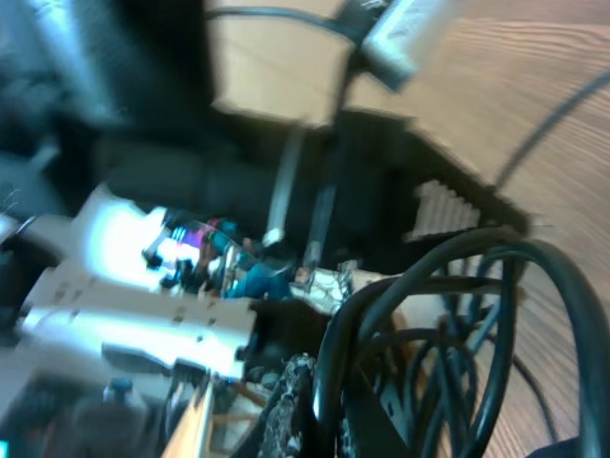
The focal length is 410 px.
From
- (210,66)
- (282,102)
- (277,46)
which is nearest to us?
(210,66)

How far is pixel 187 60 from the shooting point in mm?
140

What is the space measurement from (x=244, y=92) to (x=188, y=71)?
0.79 metres

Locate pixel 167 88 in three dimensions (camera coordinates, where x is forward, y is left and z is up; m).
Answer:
(0.151, 0.049, 0.050)

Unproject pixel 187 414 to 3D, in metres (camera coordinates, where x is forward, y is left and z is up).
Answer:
(1.953, 0.540, -0.858)

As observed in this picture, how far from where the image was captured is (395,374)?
1.318 ft

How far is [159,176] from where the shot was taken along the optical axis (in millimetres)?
187

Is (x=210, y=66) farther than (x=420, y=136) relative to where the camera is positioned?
No

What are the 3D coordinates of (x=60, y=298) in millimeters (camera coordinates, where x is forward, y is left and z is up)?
(378, 214, -61)

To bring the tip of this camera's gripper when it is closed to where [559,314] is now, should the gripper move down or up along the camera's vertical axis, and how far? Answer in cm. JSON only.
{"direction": "down", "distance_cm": 2.6}

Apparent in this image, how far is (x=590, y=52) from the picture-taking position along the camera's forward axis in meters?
0.34

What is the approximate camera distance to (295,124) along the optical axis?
18.3cm

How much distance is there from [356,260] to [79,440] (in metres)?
2.79

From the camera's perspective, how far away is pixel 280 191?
0.18 metres

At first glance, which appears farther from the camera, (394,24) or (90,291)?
(90,291)

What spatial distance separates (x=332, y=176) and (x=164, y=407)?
272.3cm

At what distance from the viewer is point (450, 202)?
184mm

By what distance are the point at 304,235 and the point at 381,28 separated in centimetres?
9.7

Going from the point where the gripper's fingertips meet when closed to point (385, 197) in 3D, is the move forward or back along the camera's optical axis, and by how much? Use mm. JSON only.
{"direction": "forward", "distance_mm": 79}

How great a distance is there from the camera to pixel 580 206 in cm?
29.5

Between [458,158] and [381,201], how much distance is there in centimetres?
36.2

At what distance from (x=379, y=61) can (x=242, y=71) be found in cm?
74.9

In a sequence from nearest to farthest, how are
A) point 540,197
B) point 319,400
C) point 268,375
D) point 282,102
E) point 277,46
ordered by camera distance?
point 319,400, point 540,197, point 268,375, point 277,46, point 282,102

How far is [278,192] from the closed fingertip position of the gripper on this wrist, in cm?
9.9

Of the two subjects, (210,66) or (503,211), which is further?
(503,211)

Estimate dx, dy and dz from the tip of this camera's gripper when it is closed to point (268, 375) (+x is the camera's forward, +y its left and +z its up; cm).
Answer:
(28.1, 3.9, -9.8)

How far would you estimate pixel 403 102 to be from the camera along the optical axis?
757 millimetres
